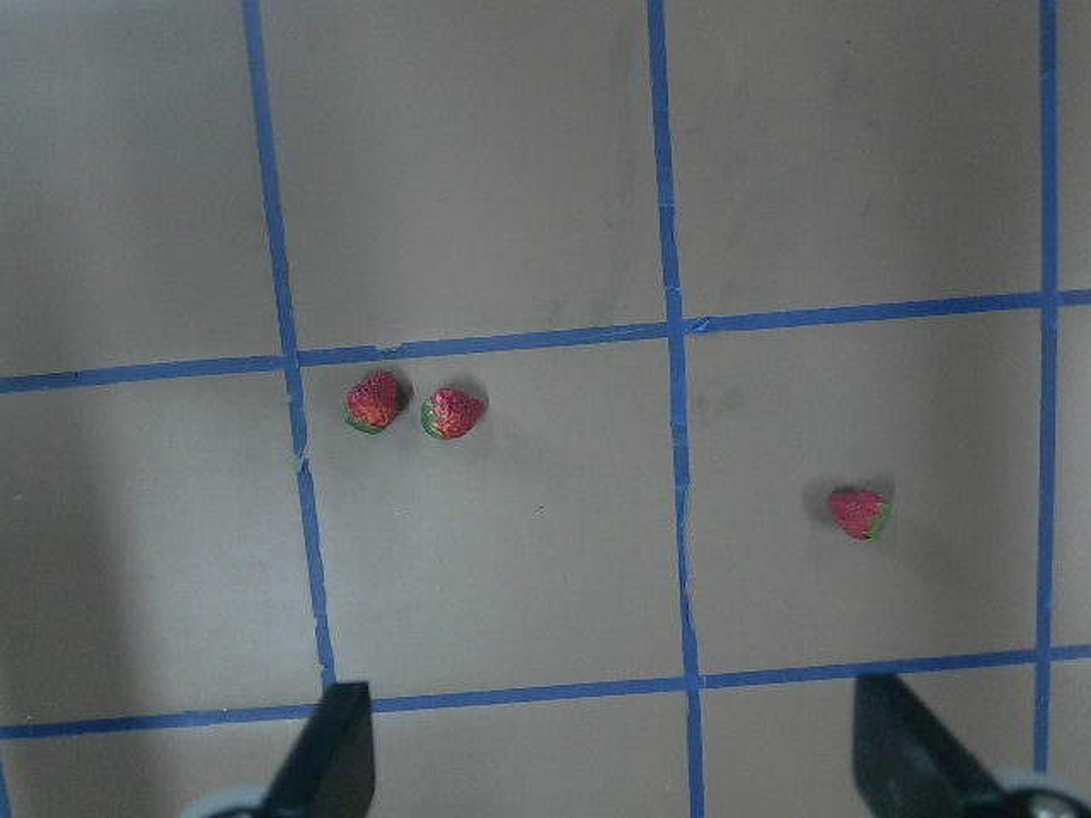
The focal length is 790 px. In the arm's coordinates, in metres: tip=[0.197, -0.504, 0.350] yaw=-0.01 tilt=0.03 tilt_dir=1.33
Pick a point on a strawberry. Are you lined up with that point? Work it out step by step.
Strawberry: at (861, 510)
Spot straight below the gripper: (569, 460)
Gap right in the picture: about 0.179 m
Gap up in the picture: about -0.033 m
Picture right, in the arm's axes = (cos(yaw), sin(yaw)) = (cos(-0.01), sin(-0.01)) = (1.000, -0.010)
Picture up, in the arm's axes = (-sin(yaw), cos(yaw)) = (0.010, 1.000)
Move = gap right * picture right + gap up * picture up = 0.179 * (1.000, -0.010) + (-0.033) * (0.010, 1.000) = (0.179, -0.035) m
New position = tip + move = (0.197, -0.504) + (0.179, -0.035) = (0.376, -0.539) m
Distance to move = sqrt(0.179^2 + (-0.035)^2) = 0.182 m
Lined up (within 0.02 m)? 0.182 >= 0.02, so no
